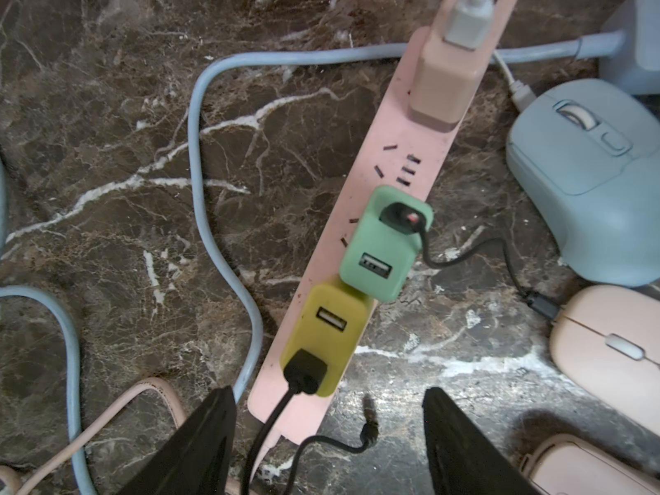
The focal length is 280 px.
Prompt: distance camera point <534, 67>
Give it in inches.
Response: about 6.7 in

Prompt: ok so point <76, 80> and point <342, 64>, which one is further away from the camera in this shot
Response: point <76, 80>

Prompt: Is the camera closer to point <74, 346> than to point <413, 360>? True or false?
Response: false

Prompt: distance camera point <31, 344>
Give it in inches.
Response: about 8.6 in

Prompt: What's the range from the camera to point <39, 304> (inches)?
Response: about 8.6 in

